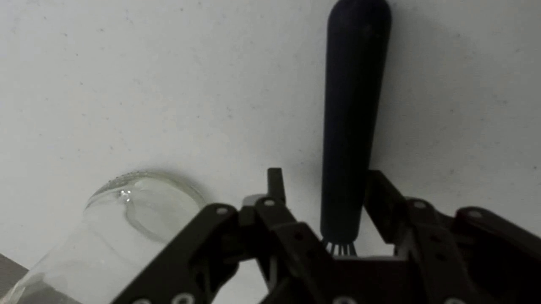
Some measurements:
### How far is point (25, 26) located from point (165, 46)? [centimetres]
about 8cm

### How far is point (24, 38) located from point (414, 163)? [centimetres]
about 22cm

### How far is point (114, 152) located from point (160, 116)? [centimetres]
about 5cm

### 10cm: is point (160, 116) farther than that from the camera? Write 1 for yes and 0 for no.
1

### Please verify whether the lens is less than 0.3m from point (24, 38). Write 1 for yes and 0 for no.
1

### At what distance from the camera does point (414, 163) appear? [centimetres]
about 16cm

